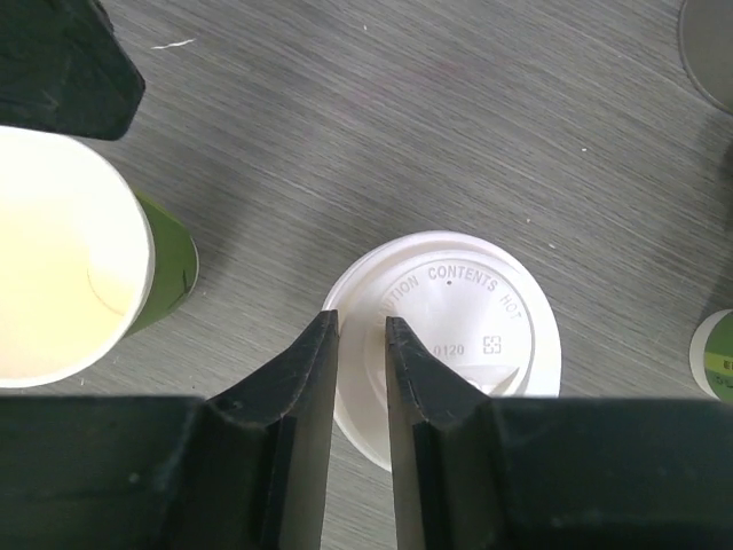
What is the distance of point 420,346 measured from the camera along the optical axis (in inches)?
4.40

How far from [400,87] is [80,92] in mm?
226

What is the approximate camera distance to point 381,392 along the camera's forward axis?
0.14 metres

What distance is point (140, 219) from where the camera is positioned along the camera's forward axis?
15.2 centimetres

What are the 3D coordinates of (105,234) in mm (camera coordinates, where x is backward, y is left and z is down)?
(-156, 92, -14)

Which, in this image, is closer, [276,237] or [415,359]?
[415,359]

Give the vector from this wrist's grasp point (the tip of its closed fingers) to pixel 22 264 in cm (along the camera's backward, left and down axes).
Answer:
(-0.3, 11.6, -2.2)

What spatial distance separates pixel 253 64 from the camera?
0.26 m

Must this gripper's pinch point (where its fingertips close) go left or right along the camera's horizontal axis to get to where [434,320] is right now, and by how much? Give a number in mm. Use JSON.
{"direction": "right", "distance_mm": 25}

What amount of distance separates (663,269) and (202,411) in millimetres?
317

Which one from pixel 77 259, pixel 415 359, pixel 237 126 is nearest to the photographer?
pixel 415 359

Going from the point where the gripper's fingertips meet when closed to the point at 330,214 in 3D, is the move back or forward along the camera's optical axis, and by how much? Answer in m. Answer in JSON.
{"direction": "forward", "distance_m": 0.117}

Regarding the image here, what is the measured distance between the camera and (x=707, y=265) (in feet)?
0.93

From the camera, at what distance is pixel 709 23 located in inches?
10.66

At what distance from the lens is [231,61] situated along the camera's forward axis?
0.861 feet

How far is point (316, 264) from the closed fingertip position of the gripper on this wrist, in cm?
12.2

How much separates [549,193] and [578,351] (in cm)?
10.0

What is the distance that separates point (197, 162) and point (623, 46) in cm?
27.4

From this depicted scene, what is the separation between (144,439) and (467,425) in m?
0.03

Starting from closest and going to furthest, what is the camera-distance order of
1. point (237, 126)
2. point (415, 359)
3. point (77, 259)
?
1. point (415, 359)
2. point (77, 259)
3. point (237, 126)

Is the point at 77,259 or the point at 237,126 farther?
the point at 237,126

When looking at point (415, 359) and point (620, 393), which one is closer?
point (415, 359)

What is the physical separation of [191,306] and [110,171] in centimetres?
12.2

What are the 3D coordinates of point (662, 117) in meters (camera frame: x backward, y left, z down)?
(-0.283, -0.187, -0.100)

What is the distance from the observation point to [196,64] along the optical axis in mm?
261

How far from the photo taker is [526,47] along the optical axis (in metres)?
0.28

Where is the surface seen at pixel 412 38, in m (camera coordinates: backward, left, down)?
(-0.271, -0.027, -0.143)
